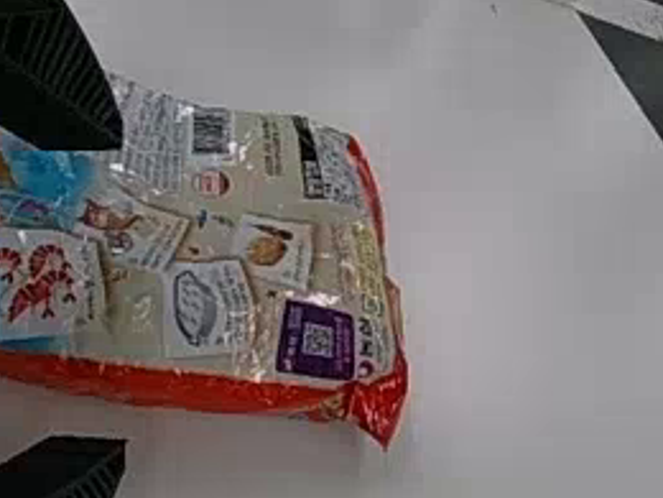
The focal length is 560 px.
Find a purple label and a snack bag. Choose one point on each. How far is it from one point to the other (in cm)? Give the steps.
Purple label: pixel (317, 353), depth ≈ 20.0 cm
Snack bag: pixel (154, 274), depth ≈ 18.7 cm
Offset in the image plane ≈ 6.2 cm
Depth offset = 20.0 - 18.7 = 1.3 cm
Distance = sqrt(offset in the image plane^2 + depth offset^2) = sqrt(6.2^2 + 1.3^2) = 6.3 cm
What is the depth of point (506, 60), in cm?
50.1
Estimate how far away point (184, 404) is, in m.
0.19
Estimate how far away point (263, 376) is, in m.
0.19
